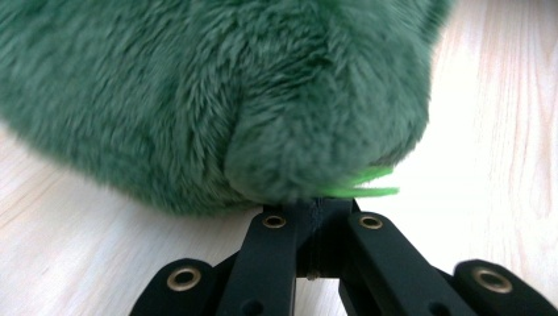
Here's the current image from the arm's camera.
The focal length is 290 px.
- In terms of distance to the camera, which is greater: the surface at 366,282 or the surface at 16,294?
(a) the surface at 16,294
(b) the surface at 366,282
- a
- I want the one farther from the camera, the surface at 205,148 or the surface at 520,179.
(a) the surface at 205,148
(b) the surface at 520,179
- b
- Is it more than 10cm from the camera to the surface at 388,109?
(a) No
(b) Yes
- a
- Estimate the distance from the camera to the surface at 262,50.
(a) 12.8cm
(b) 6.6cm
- b
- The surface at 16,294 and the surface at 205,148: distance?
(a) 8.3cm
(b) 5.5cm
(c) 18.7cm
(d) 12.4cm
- a
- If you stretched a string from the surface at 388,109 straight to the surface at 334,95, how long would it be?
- 1.4cm
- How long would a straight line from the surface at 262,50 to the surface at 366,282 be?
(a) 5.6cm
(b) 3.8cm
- a
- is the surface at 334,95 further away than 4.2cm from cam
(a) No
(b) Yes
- b
